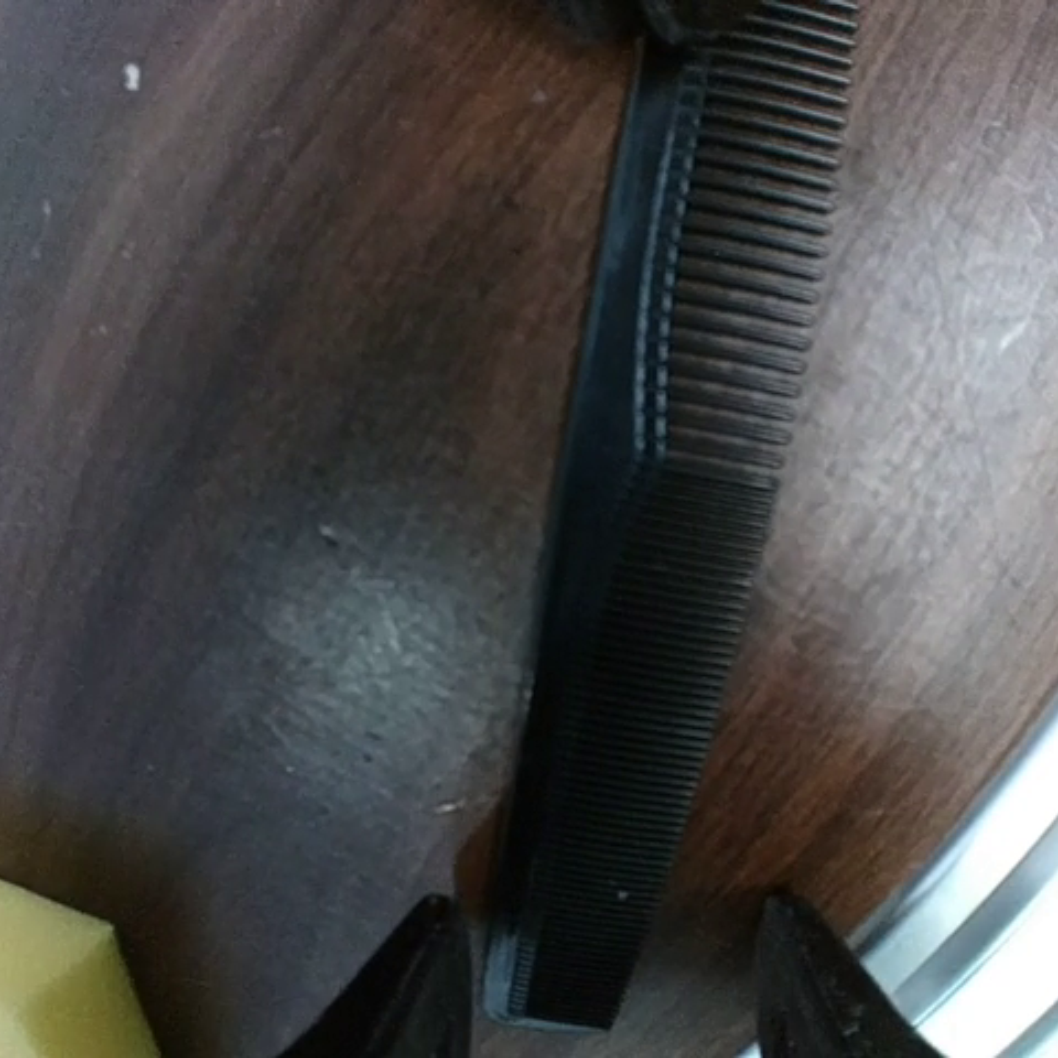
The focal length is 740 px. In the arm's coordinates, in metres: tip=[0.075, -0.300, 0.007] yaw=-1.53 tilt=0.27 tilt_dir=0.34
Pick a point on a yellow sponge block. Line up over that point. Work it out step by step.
Yellow sponge block: at (36, 970)
Spot straight below the gripper: (613, 930)
Error right in the image ≈ -0.103 m
Error up in the image ≈ -0.022 m
Image right, in the arm's axes = (cos(yaw), sin(yaw)) = (cos(-1.53), sin(-1.53)) = (0.041, -0.999)
Image up, in the arm's axes = (-sin(yaw), cos(yaw)) = (0.999, 0.041)
Move = error right × image right + error up × image up = -0.103 × (0.041, -0.999) + (-0.022) × (0.999, 0.041) = (-0.026, 0.102) m
Target = tip + move = (0.075, -0.300) + (-0.026, 0.102) = (0.049, -0.198) m
Length of the move = √((-0.026)² + 0.102²) = 0.105 m
Lined up to begin with (within 0.02 m)? 0.105 ≥ 0.02, so no
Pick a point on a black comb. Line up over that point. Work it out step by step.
Black comb: at (702, 314)
Spot straight below the gripper: (613, 930)
Error right in the image ≈ 0.009 m
Error up in the image ≈ 0.081 m
Image right, in the arm's axes = (cos(yaw), sin(yaw)) = (cos(-1.53), sin(-1.53)) = (0.041, -0.999)
Image up, in the arm's axes = (-sin(yaw), cos(yaw)) = (0.999, 0.041)
Move = error right × image right + error up × image up = 0.009 × (0.041, -0.999) + 0.081 × (0.999, 0.041) = (0.081, -0.006) m
Target = tip + move = (0.075, -0.300) + (0.081, -0.006) = (0.156, -0.306) m
Length of the move = √(0.081² + (-0.006)²) = 0.081 m
Lined up to begin with (within 0.02 m)? 0.081 ≥ 0.02, so no
